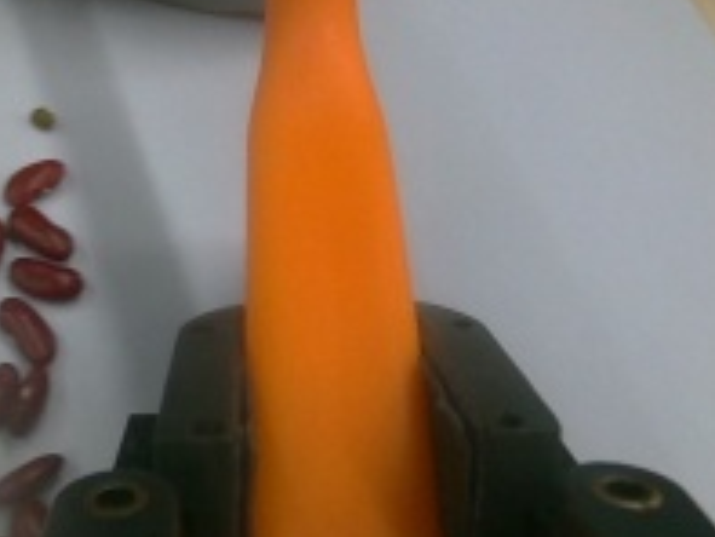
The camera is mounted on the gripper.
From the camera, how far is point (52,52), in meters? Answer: ~0.195 meters
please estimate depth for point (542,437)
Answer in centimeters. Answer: ~7.6 centimeters
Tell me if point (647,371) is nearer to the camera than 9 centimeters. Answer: no
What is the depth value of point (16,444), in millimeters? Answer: ~138 millimeters
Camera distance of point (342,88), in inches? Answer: ~4.0 inches
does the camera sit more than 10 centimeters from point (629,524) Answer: no
